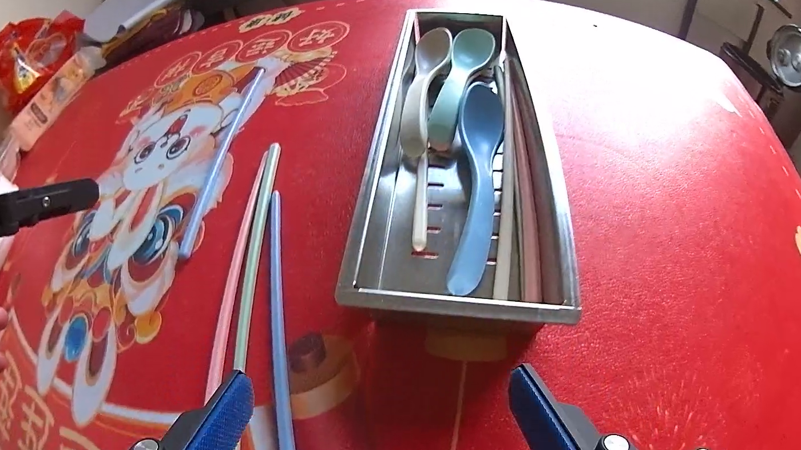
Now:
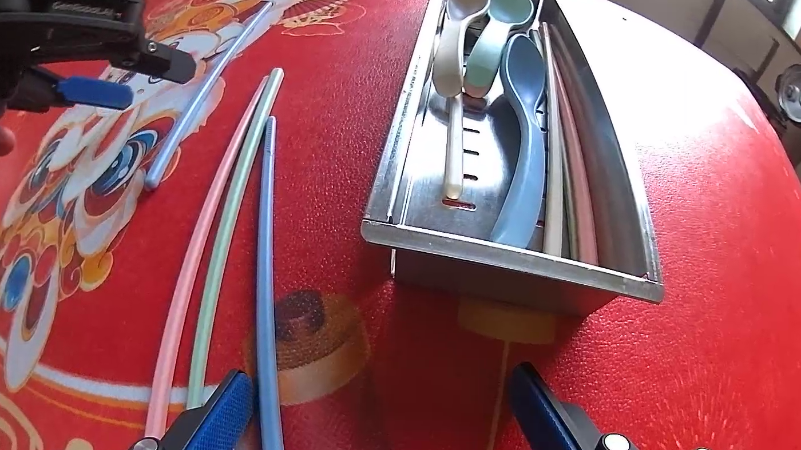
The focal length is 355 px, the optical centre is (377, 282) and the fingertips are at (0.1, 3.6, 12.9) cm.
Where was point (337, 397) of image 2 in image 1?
[337, 410]
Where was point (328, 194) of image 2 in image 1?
[323, 256]
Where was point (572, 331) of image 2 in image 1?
[522, 348]
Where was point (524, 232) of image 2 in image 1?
[472, 274]
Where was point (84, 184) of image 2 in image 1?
[126, 254]
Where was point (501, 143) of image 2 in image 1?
[464, 187]
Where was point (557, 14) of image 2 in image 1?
[514, 50]
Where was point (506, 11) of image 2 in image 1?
[469, 52]
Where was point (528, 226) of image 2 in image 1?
[477, 267]
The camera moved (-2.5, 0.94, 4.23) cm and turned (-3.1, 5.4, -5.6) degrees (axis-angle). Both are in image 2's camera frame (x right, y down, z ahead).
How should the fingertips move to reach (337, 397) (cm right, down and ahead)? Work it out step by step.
Same point in image 1: (337, 410)
Lens distortion: small
Corrected for the turn = (337, 410) rotated by (3.1, -5.4, 5.6) degrees = (292, 385)
Shift in x = 292 − 337 = -45 px
Pixels from centre = 292 − 377 = -85 px
Depth = (focal length × move right − pixels from centre × move ahead) ÷ shift = (355 × (-2.5) − (-85) × 4.23) ÷ (-45) = (-887.5 − (-359.55)) ÷ (-45) = -527.95 ÷ (-45) = 11.7 cm
Right of the camera = (x − centre x) × depth ÷ focal length = (337 − 377) × 11.7 ÷ 355 = -1.3 cm
Down from the camera = (y − centre y) × depth ÷ focal length = (397 − 282) × 11.7 ÷ 355 = 3.8 cm
From the fingertips = (right, down, depth) − fingertips = (-1.3, 3.8, 11.7) − (0.1, 3.6, 12.9) = (-1.4, 0.2, -1.2) cm
Is that point where the fingertips would close? yes
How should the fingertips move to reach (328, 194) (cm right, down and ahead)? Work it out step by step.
Same point in image 1: (323, 256)
Lens distortion: small
Corrected for the turn = (323, 256) rotated by (3.1, -5.4, 5.6) degrees = (292, 229)
Shift in x = 292 − 328 = -36 px
Pixels from centre = 292 − 377 = -85 px
Depth = (focal length × move right − pixels from centre × move ahead) ÷ shift = (355 × (-2.5) − (-85) × 4.23) ÷ (-36) = (-887.5 − (-359.55)) ÷ (-36) = -527.95 ÷ (-36) = 14.7 cm
Right of the camera ≈ -2.1 cm
Down from the camera ≈ -3.8 cm
From the fingertips = (right, down, depth) − fingertips = (-2.1, -3.8, 14.7) − (0.1, 3.6, 12.9) = (-2.2, -7.4, 1.8) cm
Is that point where the fingertips would close? no
